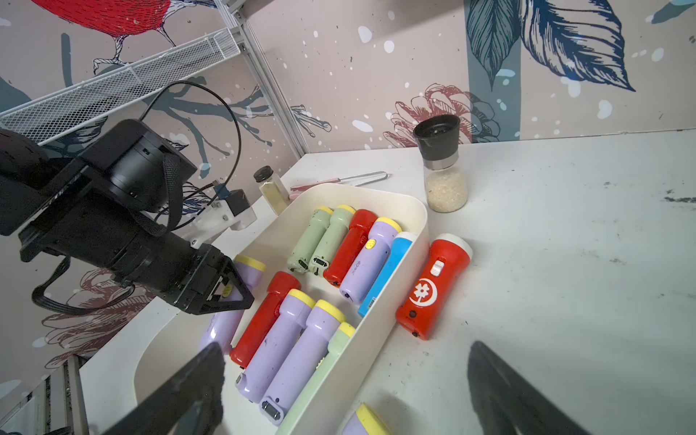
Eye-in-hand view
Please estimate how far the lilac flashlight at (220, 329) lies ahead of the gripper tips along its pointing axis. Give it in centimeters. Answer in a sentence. Counting only the direction the gripper points, the lilac flashlight at (220, 329) is ahead of the jaw tips by 16.4 cm.
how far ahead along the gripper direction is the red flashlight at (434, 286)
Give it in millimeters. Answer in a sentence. Projected onto the approach axis, the distance from the fingertips to the red flashlight at (434, 286) comes to 150 mm.
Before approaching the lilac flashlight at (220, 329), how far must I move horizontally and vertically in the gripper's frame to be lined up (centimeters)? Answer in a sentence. The alignment correction needed for the lilac flashlight at (220, 329) in the end effector's frame is 16.9 cm left and 18.6 cm down.
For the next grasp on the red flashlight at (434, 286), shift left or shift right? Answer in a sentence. Aligning the TCP with the red flashlight at (434, 286) requires a shift to the right.
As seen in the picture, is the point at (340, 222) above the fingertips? Yes.
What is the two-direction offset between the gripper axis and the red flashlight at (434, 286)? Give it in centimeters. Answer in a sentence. To center the red flashlight at (434, 286) on the tool axis, the gripper moves 9.7 cm right and 10.1 cm down.
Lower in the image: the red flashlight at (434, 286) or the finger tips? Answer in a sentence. The finger tips are lower in the image.
